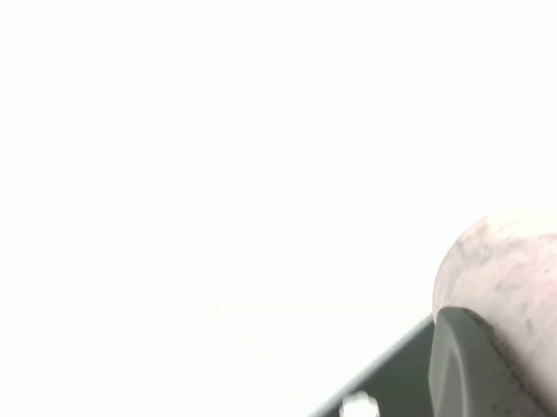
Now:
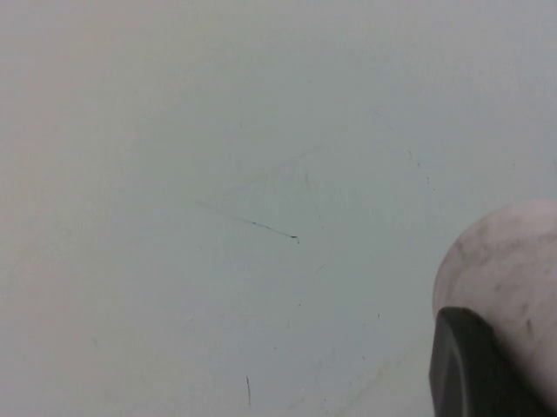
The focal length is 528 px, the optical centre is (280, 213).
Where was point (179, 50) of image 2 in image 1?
out of view
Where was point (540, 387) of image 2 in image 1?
on the gripper
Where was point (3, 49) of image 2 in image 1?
out of view
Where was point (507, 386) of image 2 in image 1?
on the gripper
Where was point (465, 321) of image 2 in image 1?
on the gripper
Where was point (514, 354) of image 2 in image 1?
on the gripper
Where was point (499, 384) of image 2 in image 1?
on the gripper
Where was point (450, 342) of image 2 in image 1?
on the gripper
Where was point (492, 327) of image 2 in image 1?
on the gripper
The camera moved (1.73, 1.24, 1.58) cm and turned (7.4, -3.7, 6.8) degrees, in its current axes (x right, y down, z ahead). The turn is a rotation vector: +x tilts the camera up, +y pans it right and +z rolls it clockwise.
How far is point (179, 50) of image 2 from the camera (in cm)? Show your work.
In image 1: out of view, so can't triangulate
Depth: about 30.3 cm
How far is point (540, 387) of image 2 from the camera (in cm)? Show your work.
In image 1: it moves with the camera, so can't triangulate
Depth: about 8.2 cm
